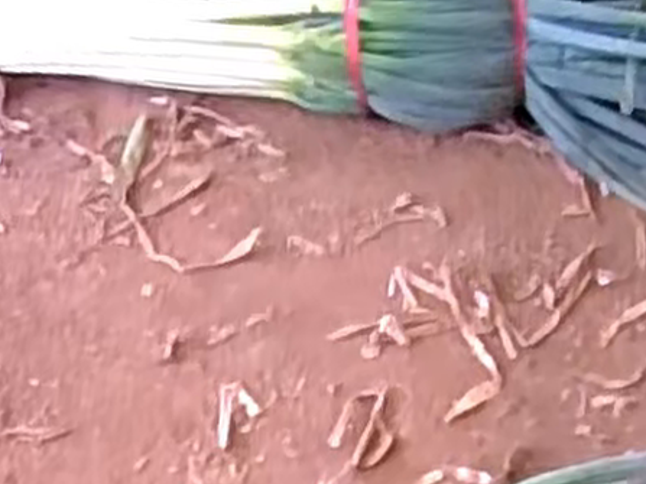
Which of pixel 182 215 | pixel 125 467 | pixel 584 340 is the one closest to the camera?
pixel 125 467

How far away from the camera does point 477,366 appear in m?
0.961

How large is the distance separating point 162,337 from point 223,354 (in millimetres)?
56

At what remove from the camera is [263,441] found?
35.61 inches

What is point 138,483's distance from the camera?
2.882 feet

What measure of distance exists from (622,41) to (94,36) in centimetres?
52.5

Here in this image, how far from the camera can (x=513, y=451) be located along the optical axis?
0.888 meters

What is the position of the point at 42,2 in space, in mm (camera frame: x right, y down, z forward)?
(-286, -245, 1179)

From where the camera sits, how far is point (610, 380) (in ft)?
3.117

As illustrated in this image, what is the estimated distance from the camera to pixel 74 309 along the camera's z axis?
1006 millimetres

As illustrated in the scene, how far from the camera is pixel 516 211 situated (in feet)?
3.592

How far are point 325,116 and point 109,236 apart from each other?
0.271 m

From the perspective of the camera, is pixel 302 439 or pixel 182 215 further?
pixel 182 215

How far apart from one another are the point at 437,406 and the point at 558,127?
363 millimetres

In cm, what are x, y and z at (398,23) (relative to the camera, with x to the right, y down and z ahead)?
(7.3, -21.2, 110.8)

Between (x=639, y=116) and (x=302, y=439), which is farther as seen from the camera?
(x=639, y=116)

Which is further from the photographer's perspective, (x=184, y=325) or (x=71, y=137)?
(x=71, y=137)

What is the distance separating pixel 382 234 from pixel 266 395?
21.5 cm

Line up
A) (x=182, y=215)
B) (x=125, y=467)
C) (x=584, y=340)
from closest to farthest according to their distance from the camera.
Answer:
(x=125, y=467), (x=584, y=340), (x=182, y=215)

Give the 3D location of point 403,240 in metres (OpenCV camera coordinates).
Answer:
(0.076, -0.002, 1.071)

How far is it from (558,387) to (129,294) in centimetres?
37.6

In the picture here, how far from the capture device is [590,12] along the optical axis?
1.092 meters

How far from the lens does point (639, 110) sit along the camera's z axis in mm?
1114
